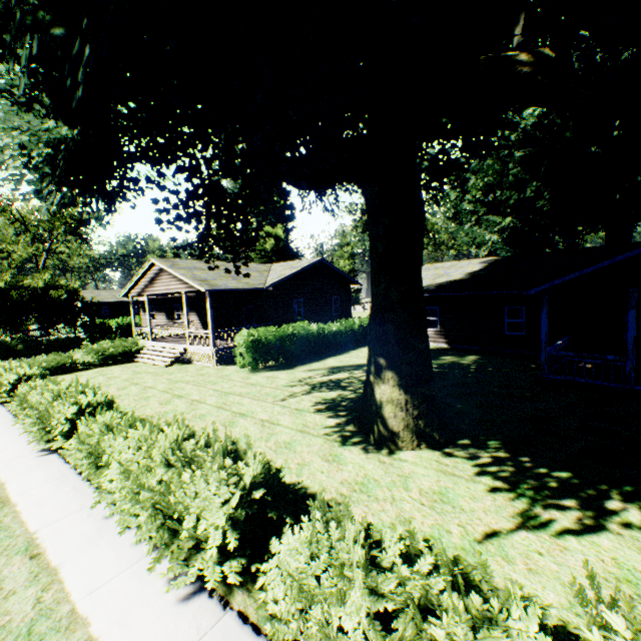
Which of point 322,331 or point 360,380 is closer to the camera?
point 360,380

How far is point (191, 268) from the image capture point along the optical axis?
20.6m

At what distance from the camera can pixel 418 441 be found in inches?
311

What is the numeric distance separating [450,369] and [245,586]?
1329 cm

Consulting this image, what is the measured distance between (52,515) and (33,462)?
3070 mm

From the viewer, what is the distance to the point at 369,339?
8.46m

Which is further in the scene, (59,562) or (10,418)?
(10,418)

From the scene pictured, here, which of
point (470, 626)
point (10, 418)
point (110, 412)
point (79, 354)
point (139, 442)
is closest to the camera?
point (470, 626)

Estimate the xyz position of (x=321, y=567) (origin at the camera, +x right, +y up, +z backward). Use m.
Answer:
(0.01, -2.87, -3.72)

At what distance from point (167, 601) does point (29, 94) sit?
36.0 ft

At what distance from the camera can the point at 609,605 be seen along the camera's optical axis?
9.92 feet

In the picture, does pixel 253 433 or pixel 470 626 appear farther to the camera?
pixel 253 433

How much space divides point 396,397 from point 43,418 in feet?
32.3

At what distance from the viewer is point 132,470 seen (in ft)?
20.4

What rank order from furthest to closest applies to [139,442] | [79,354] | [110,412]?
[79,354], [110,412], [139,442]

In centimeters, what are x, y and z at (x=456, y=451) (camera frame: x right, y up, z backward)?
(328, -316, -774)

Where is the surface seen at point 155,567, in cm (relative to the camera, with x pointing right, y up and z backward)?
(-226, -339, -440)

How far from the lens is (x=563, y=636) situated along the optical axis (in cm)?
320

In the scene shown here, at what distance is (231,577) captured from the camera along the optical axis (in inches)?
167

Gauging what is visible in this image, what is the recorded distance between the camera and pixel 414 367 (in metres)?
7.90

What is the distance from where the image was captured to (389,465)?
23.9 ft

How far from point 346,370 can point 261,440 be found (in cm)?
803

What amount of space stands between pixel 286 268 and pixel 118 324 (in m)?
20.6
